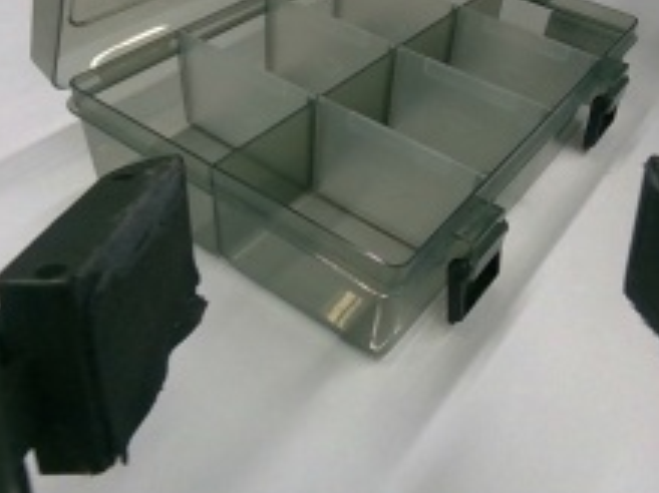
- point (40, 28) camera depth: 20cm.
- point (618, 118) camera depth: 30cm.
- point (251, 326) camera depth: 20cm.
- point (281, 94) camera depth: 22cm.
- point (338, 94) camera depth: 23cm.
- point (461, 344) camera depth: 20cm.
